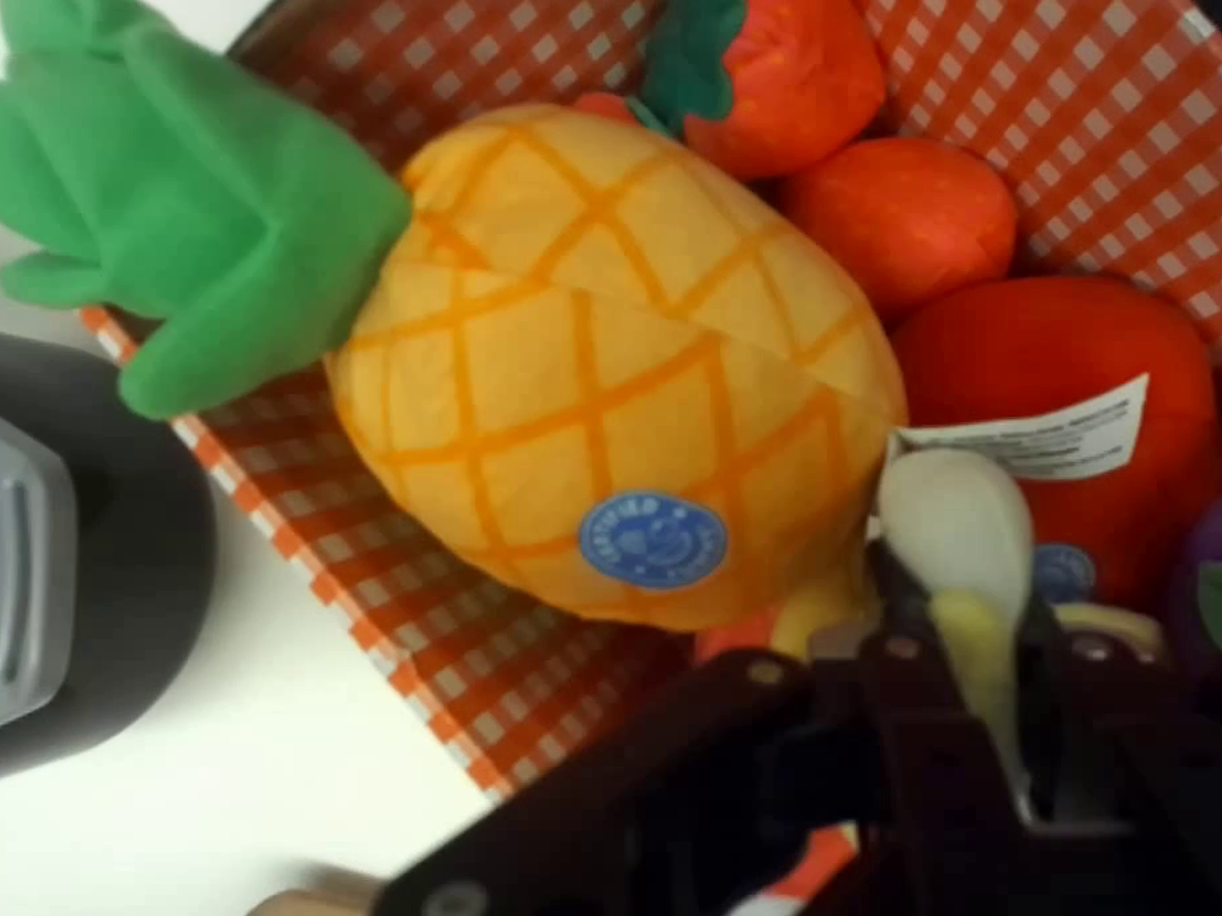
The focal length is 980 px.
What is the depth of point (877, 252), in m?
0.212
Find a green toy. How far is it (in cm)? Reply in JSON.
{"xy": [234, 254], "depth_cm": 14.6}
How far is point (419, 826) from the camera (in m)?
0.270
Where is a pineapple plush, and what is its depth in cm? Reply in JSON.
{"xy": [612, 374], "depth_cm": 14.3}
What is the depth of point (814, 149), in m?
0.220
